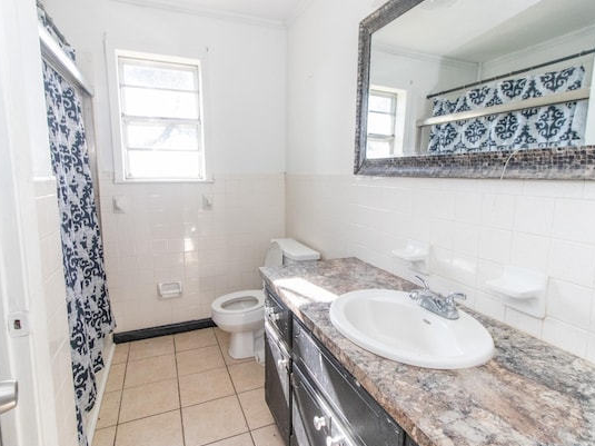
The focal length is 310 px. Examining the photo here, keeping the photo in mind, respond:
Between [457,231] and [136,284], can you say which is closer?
[457,231]

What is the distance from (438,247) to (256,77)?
2.00m

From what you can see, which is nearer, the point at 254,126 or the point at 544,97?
the point at 544,97

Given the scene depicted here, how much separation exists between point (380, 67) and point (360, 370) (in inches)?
53.5

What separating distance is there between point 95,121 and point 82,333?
1.46m

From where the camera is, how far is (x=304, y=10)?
86.2 inches

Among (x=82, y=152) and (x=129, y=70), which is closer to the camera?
(x=82, y=152)

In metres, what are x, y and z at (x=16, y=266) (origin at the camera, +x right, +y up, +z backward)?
(-0.62, -0.10, -0.68)

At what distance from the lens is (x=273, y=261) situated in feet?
8.03

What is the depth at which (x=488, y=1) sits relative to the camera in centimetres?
103

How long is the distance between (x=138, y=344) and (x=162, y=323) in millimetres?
221

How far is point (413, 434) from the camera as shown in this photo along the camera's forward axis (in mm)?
619

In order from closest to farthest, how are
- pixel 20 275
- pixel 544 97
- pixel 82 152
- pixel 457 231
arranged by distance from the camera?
pixel 20 275, pixel 544 97, pixel 457 231, pixel 82 152

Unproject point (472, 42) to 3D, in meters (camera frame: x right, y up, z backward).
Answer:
(0.62, 0.64, -1.11)

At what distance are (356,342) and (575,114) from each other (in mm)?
847

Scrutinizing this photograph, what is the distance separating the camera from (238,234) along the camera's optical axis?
8.60 ft

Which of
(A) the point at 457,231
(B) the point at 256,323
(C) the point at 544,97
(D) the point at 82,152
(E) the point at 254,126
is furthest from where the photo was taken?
(E) the point at 254,126

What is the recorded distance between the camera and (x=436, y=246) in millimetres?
1254

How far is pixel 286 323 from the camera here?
4.25 feet

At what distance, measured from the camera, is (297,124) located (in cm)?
241

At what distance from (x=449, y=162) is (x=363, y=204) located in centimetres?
58

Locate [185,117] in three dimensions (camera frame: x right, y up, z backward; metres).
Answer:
(-0.89, 0.84, -2.45)

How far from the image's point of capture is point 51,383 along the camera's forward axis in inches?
32.6
